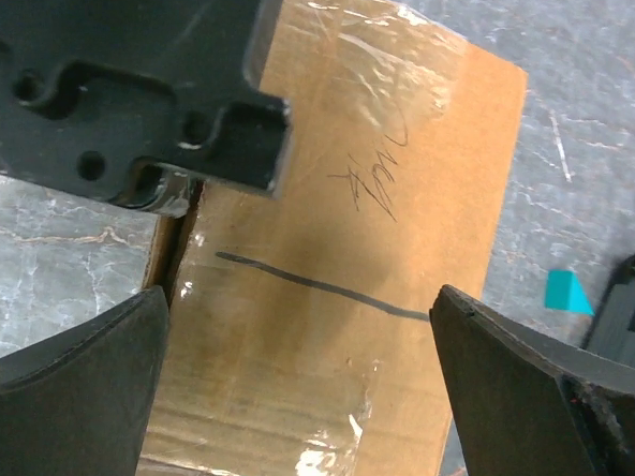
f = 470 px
- A vertical line starts at the photo's centre and slides sideways. To reach a side edge without ever crossing the small teal triangular block at 564,295, which way should it slide, left or right?
- Left.
- If the small teal triangular block at 564,295 were pushed a little toward the right edge of the frame, would it get farther from the centre?
- Yes.
